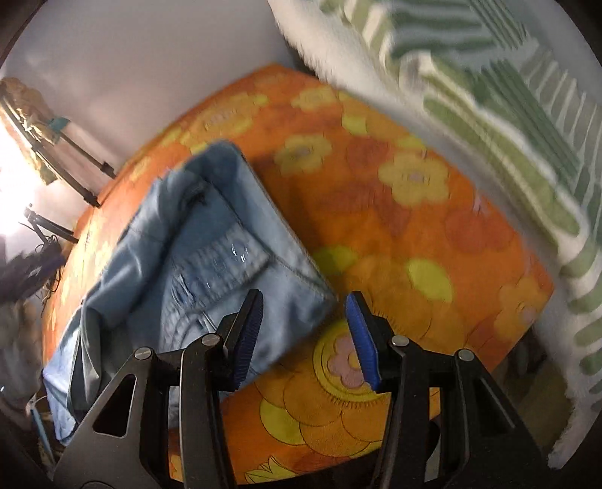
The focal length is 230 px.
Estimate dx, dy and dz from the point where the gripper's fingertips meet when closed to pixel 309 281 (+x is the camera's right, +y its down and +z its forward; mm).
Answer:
(5, -8, 26)

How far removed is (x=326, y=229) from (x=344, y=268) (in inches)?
1.47

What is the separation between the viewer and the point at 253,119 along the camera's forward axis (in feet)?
1.018

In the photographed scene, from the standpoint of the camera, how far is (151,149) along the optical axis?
15.69 inches

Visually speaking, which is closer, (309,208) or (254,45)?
(309,208)

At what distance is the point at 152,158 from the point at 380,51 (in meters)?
0.435

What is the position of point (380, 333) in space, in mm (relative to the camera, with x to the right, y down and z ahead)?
(31, 37, 82)

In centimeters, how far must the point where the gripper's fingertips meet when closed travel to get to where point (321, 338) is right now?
4.2

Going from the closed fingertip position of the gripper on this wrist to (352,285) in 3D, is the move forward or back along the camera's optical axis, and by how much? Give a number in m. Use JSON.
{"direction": "forward", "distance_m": 0.034}

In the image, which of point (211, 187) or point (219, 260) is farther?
point (211, 187)

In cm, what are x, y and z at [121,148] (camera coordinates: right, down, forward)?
(-43.8, -22.5, 41.1)

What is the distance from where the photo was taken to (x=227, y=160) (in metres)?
0.213

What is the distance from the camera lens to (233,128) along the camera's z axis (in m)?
0.315

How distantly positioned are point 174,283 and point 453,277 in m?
0.231

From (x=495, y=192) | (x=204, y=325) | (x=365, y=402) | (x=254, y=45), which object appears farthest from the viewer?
(x=254, y=45)

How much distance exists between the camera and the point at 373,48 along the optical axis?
217 mm

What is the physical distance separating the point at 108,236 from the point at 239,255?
31.8cm

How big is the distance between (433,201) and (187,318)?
0.228 meters

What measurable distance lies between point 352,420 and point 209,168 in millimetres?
249

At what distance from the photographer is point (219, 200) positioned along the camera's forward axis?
207 mm

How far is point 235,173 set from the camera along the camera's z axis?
0.212 meters

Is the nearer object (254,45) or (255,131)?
(255,131)

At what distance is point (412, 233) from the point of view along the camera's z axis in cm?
16.7

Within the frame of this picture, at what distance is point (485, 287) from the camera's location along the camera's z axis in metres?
0.129

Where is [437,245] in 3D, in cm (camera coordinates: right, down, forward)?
(10.6, 0.5, 15.6)

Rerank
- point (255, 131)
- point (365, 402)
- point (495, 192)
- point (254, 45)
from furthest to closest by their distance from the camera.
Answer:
point (254, 45)
point (255, 131)
point (495, 192)
point (365, 402)

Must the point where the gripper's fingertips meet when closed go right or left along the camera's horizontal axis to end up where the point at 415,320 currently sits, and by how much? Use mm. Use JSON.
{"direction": "right", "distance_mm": 79}
